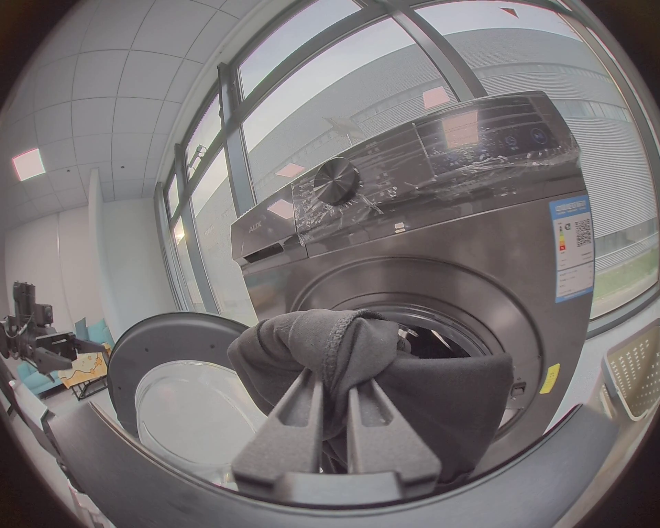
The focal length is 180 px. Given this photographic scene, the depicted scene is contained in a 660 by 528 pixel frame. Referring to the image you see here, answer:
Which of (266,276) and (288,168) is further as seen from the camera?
(288,168)

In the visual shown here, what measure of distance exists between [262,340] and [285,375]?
0.079 ft

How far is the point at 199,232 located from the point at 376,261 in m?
2.633

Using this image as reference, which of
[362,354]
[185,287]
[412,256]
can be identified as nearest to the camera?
[362,354]

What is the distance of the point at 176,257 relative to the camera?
2822mm

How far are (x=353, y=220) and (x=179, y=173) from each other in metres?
3.234

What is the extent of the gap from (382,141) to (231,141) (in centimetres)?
158.2

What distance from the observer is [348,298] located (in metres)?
0.258

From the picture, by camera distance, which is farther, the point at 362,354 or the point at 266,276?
the point at 266,276

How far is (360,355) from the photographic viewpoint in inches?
2.70

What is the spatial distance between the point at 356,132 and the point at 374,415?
1.072 m

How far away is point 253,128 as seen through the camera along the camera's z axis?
1185mm

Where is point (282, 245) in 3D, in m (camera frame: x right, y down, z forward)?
(-0.078, -0.029, 0.284)

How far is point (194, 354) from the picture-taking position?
245 millimetres

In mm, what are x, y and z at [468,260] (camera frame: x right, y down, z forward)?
(146, -3, 160)

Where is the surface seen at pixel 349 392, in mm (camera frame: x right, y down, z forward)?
(7, 52, 62)

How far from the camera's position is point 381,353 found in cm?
7.3

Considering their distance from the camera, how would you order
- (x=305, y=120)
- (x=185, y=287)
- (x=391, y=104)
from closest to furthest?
(x=391, y=104) < (x=305, y=120) < (x=185, y=287)

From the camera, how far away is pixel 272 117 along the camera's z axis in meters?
1.064

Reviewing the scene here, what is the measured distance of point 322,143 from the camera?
0.922 m

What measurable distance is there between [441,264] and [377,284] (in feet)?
0.276

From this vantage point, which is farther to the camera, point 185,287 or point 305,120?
point 185,287

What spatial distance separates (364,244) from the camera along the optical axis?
0.709 ft
